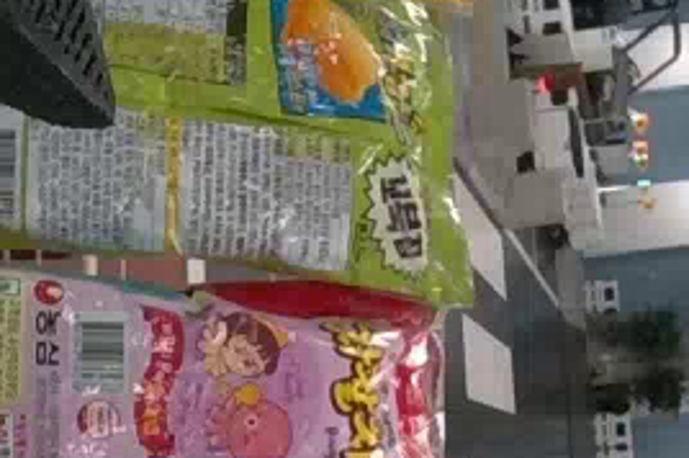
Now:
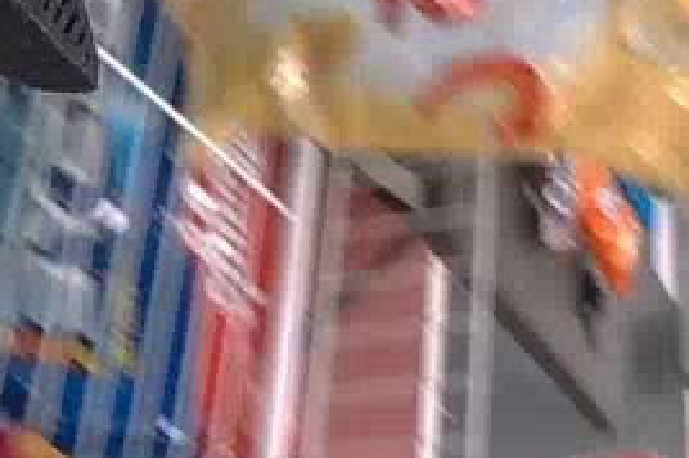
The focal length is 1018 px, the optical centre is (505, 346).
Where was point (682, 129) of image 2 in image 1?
out of view
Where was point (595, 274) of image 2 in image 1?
hidden
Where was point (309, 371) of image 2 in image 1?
hidden
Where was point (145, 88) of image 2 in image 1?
out of view
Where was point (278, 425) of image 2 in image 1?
hidden
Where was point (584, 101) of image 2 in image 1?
out of view
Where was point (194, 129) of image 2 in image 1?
out of view
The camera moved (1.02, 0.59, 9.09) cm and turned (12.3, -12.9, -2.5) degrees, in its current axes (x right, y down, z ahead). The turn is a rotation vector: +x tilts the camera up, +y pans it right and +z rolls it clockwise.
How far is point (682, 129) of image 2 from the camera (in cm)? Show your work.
Match in image 1: out of view, so can't triangulate
Estimated depth ≈ 40.3 cm
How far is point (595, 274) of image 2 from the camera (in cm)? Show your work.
Match in image 1: hidden, so can't triangulate
Estimated depth ≈ 157.3 cm
